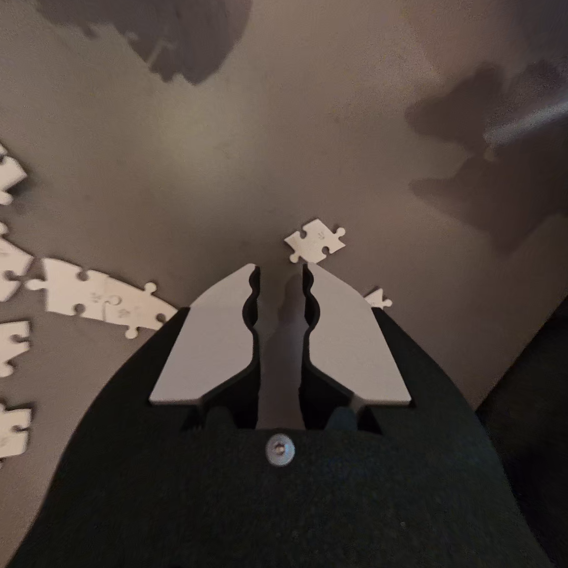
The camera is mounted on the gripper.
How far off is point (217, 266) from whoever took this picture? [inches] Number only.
5.9
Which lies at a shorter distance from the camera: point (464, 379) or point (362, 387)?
point (362, 387)
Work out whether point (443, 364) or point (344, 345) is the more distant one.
point (443, 364)
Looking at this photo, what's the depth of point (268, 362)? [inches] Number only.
6.6
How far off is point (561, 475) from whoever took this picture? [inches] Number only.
7.0
